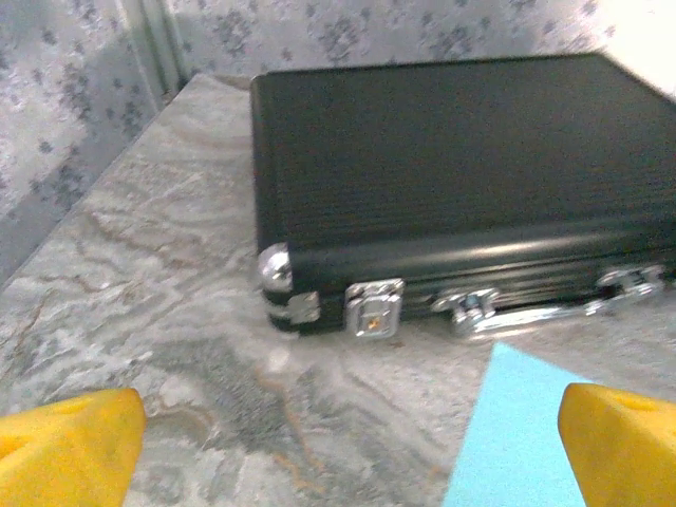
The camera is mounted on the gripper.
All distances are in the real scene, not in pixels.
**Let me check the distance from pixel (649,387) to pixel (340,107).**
24.1 centimetres

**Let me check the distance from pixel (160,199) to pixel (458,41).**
31.8 centimetres

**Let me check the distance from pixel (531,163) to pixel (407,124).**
7.8 centimetres

